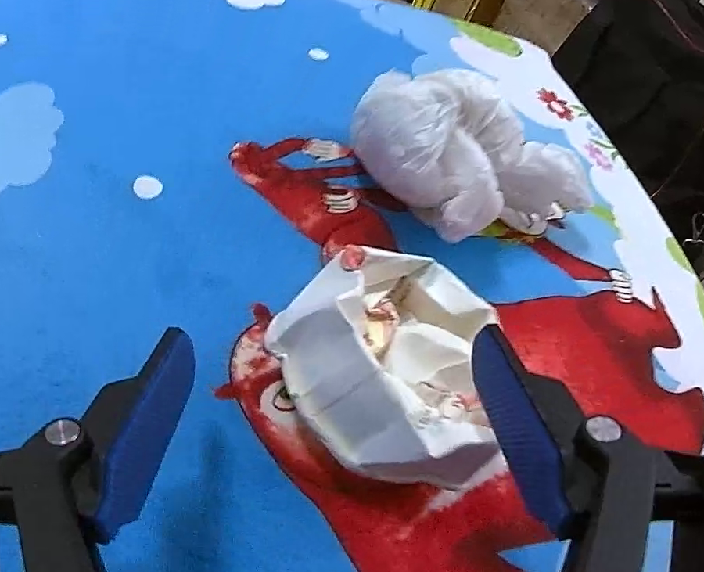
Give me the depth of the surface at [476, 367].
0.12 m
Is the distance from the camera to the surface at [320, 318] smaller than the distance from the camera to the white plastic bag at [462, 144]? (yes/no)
yes
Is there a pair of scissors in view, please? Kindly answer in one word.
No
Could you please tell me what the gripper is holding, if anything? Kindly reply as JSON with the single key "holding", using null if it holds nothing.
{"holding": null}
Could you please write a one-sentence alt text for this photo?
Two crumpled white items lie on a blue cloth printed with red cartoon animals, seen past a gripper's two open fingers.
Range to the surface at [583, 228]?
0.26 m
